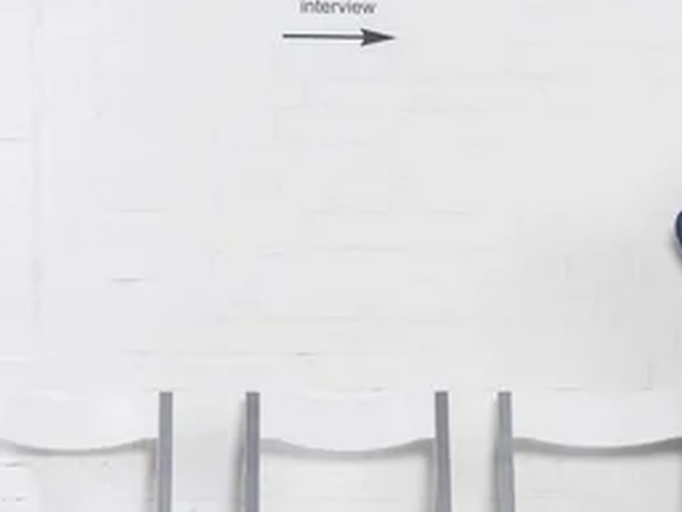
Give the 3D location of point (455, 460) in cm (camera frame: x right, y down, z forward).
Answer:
(29, 52, 521)

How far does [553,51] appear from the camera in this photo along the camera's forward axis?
527 cm

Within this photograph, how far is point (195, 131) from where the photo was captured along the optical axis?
5.19 metres

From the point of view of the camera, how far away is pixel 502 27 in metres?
5.26

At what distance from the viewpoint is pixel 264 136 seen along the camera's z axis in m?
5.21

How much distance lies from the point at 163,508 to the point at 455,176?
1.13 metres

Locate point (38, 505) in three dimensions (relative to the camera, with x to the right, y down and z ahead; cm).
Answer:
(-76, 63, 513)

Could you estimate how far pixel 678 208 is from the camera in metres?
5.28

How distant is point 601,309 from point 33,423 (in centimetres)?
147

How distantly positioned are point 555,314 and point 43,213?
1.32 metres

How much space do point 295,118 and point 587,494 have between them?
1.22 m

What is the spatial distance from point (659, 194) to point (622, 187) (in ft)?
0.33

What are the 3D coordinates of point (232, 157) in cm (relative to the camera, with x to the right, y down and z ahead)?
(-27, -25, 520)

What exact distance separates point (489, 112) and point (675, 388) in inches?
33.8

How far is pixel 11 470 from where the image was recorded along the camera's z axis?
16.8 ft

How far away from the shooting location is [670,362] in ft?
17.2

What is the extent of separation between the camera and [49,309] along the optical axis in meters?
5.16

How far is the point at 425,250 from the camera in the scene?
522 cm
